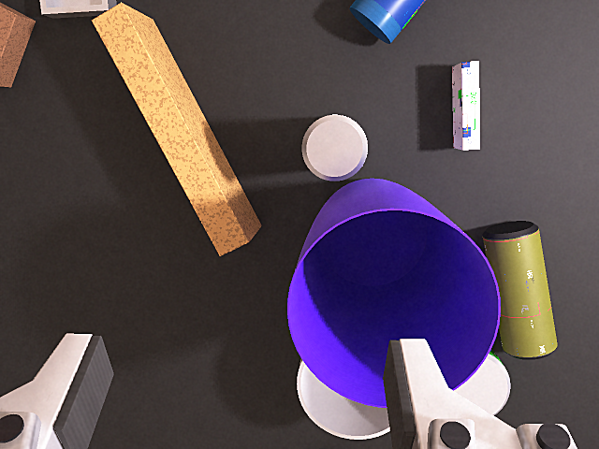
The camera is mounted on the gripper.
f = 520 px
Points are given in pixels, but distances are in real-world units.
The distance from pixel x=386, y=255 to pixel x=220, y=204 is 189 mm.
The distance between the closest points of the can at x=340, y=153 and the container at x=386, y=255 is 12 mm.
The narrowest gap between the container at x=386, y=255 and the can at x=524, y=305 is 50 mm.
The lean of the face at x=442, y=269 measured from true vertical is 2°.
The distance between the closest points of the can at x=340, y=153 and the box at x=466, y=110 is 93 mm.
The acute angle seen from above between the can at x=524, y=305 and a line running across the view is 77°.
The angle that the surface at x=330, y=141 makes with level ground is 0°.
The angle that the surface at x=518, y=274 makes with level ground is 13°.
